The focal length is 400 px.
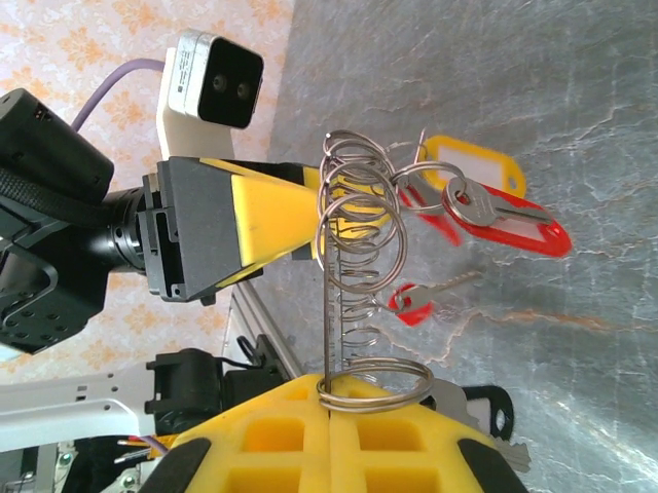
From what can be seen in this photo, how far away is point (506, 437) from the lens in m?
0.209

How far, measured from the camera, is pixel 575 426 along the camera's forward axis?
0.181 metres

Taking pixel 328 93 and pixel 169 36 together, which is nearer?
pixel 328 93

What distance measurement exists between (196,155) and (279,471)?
188 millimetres

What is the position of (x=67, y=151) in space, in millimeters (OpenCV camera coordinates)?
(-141, -49, 211)

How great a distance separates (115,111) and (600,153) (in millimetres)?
651

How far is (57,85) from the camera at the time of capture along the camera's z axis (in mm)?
577

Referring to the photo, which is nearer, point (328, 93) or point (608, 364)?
point (608, 364)

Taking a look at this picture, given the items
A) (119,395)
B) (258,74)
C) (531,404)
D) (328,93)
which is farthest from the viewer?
(328,93)

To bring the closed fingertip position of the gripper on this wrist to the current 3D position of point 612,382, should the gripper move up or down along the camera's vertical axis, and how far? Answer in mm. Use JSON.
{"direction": "down", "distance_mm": 24}

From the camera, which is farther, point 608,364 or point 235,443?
point 608,364

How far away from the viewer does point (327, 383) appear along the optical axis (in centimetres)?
8.2

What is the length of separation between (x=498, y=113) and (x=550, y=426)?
0.172 m

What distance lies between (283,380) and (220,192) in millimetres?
378

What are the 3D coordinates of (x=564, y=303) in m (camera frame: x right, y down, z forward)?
(0.111, 0.029, 0.191)

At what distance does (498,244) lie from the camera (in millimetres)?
230

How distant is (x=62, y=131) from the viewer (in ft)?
0.692

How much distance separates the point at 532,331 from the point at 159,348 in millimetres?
701

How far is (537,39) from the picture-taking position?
219 millimetres

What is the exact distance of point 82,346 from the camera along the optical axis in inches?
27.05

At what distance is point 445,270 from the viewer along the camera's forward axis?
0.872 feet

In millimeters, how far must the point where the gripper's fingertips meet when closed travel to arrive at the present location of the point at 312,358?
354

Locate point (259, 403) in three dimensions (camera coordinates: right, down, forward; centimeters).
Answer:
(-1.4, 3.0, 7.6)

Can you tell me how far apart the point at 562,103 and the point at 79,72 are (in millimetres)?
645

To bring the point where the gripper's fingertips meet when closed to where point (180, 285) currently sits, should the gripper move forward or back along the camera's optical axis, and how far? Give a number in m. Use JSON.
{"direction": "forward", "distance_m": 0.088}

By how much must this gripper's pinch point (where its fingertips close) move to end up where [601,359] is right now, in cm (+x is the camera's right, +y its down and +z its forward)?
(11.7, 1.6, 8.0)

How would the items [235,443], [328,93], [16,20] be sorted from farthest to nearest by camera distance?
[16,20] → [328,93] → [235,443]
